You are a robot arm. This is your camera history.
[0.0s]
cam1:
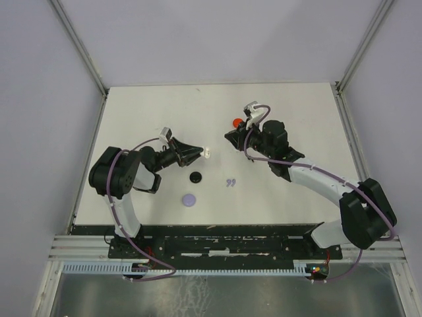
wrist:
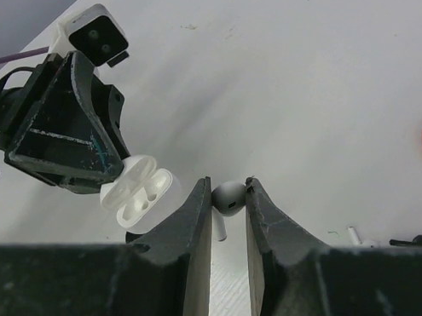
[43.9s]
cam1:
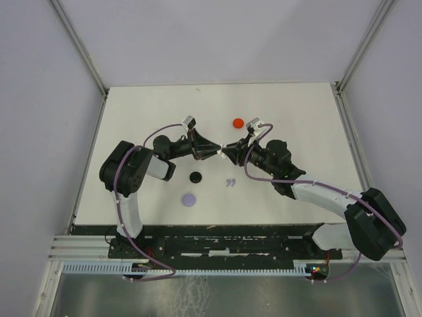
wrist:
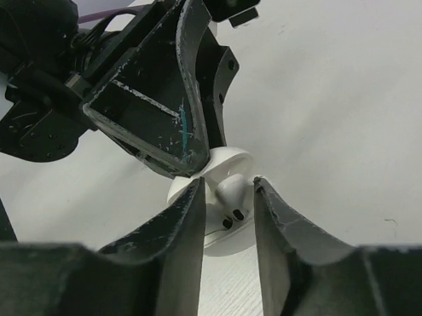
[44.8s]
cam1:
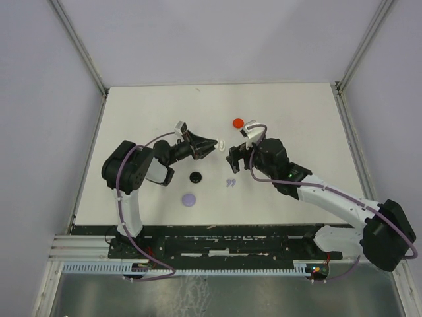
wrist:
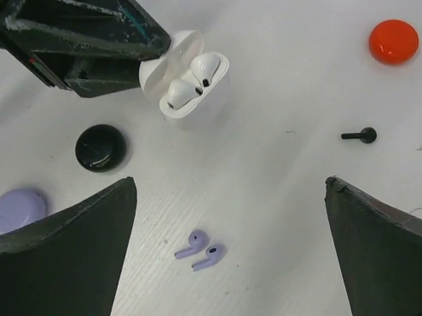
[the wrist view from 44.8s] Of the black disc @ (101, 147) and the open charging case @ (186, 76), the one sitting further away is the black disc.
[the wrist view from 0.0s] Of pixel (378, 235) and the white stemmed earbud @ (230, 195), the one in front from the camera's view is the white stemmed earbud @ (230, 195).
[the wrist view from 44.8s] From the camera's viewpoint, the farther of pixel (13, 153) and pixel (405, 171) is pixel (13, 153).
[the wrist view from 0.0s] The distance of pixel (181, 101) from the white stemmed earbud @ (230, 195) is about 0.312 metres.
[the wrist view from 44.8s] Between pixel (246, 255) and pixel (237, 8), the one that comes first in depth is pixel (246, 255).
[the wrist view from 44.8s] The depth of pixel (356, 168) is 0.309 metres.
